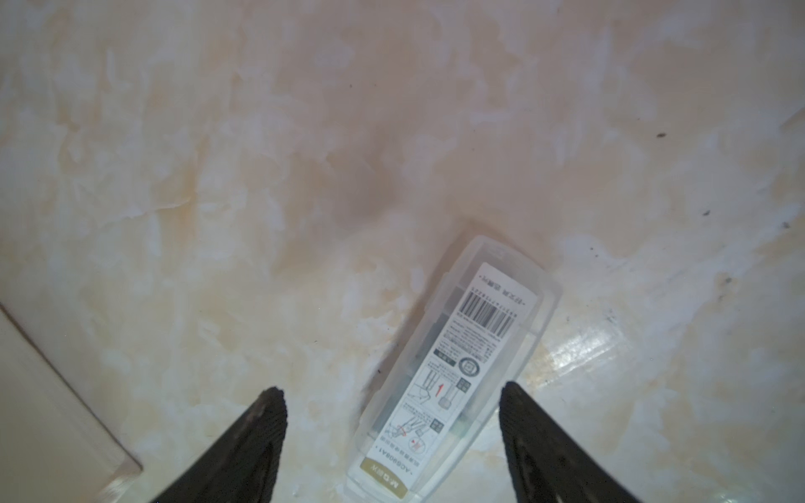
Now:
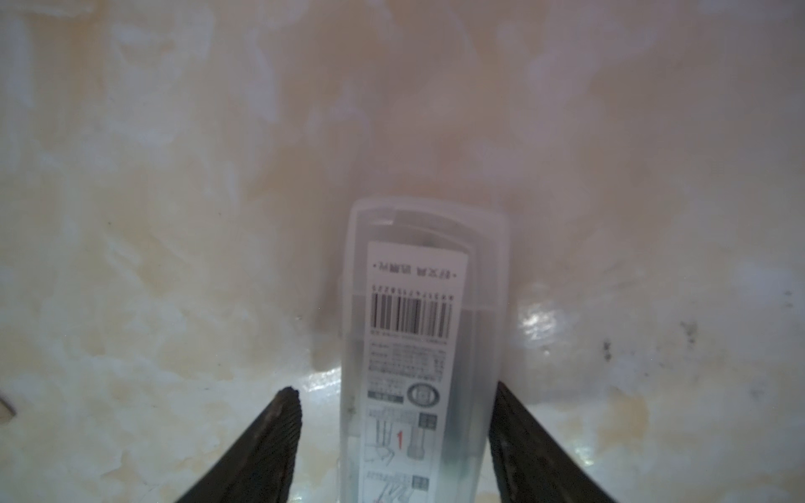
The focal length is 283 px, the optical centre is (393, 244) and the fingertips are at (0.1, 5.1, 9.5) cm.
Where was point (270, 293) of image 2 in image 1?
[296, 331]
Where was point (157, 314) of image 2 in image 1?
[230, 364]
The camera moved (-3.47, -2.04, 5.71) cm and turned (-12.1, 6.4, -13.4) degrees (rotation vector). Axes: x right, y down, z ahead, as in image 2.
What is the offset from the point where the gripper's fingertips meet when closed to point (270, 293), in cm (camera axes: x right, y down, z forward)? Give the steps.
Match in image 1: (296, 331)
Lens distortion: small, but non-square pixels can throw off triangulation
Estimated depth ≈ 10.2 cm
Right of the camera ≈ -4.5 cm
Down from the camera ≈ 1.6 cm
Offset = (right, down, depth) - fingertips = (-4.5, 1.6, 10.2) - (0.1, 5.1, 9.5) = (-4.6, -3.5, 0.7) cm
Between the fingers? no
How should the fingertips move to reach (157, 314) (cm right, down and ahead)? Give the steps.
Match in image 1: (230, 364)
Lens distortion: small, but non-square pixels can throw off triangulation
Estimated depth ≈ 11.1 cm
Right of the camera ≈ -9.3 cm
Down from the camera ≈ 2.6 cm
Offset = (right, down, depth) - fingertips = (-9.3, 2.6, 11.1) - (0.1, 5.1, 9.5) = (-9.4, -2.5, 1.6) cm
Between the fingers? no
